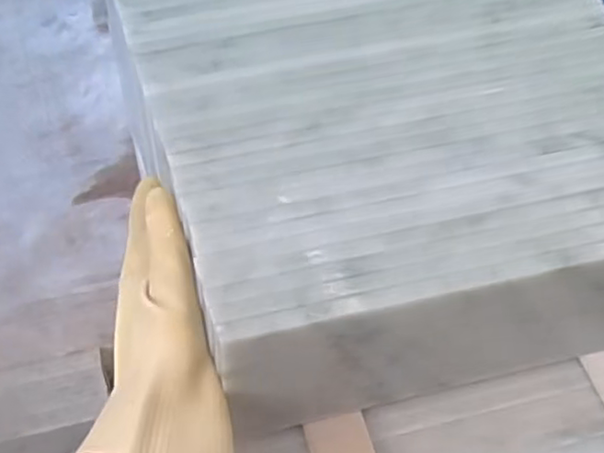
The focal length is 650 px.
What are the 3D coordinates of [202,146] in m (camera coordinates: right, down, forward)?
(-0.057, -0.044, 0.364)

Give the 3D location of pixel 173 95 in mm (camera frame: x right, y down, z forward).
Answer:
(-78, -77, 390)

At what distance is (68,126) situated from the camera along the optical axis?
2.191ft

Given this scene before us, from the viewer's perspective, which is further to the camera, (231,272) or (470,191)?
(470,191)

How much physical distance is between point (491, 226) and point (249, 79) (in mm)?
165

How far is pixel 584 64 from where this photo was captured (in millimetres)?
429

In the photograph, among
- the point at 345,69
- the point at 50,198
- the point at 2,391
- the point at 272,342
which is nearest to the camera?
the point at 272,342

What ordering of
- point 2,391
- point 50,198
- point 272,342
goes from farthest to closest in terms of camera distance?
point 2,391
point 50,198
point 272,342

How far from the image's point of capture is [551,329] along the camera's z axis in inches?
14.78

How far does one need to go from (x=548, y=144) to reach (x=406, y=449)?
0.190 m

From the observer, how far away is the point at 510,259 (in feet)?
1.103

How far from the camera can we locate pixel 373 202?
1.148ft

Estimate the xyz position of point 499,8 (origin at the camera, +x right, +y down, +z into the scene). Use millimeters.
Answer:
(124, -138, 451)

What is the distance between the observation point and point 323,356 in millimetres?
330

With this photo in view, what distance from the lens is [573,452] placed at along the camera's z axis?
38.7cm

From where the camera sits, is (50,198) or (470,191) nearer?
(470,191)

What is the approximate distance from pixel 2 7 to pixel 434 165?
1.384ft

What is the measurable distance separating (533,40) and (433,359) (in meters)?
0.213

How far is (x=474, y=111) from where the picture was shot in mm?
397

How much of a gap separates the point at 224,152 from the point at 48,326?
0.614 metres

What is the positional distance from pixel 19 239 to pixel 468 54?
568 mm

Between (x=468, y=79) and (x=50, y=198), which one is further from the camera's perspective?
(x=50, y=198)

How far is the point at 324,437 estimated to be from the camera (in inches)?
14.67
